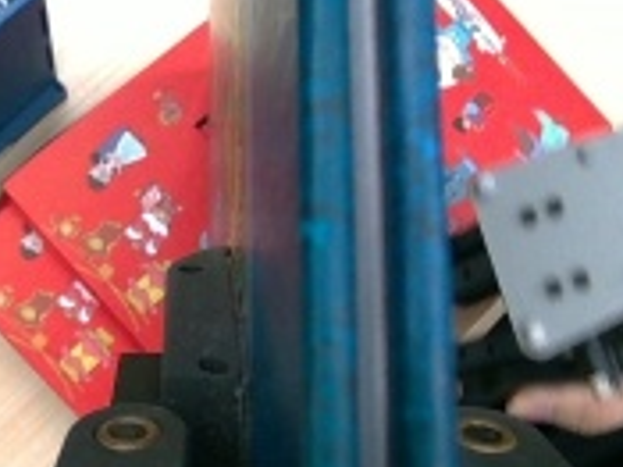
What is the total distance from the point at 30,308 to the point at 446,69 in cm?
22.4

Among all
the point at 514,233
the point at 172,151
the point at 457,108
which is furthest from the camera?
the point at 457,108

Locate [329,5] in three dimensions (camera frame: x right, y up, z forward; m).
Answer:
(0.001, 0.016, 0.055)

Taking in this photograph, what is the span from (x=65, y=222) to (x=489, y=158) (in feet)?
0.652

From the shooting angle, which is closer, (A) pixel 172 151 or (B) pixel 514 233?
(B) pixel 514 233

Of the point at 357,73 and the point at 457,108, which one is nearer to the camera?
the point at 357,73

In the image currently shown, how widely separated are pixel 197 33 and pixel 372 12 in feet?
1.040

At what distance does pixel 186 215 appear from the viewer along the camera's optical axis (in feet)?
1.107

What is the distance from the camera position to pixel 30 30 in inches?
11.87

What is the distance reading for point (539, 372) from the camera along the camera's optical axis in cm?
26.6

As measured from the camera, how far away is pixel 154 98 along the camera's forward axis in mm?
345

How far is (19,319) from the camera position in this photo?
0.319 meters

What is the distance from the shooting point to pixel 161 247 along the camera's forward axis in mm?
332

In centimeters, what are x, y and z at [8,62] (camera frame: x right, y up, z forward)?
(-12.4, 7.0, 30.7)

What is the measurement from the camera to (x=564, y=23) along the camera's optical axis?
44.9 centimetres

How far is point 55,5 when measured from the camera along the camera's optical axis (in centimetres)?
37.8

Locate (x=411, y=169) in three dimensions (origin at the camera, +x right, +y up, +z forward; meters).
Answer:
(0.006, 0.004, 0.053)

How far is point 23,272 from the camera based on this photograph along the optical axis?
0.323 metres

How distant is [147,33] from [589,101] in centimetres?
21.9

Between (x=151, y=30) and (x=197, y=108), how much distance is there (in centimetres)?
6.8

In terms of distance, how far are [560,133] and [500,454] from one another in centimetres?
33.8

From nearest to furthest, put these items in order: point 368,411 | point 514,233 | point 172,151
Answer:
1. point 368,411
2. point 514,233
3. point 172,151

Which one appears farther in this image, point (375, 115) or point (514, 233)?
point (514, 233)
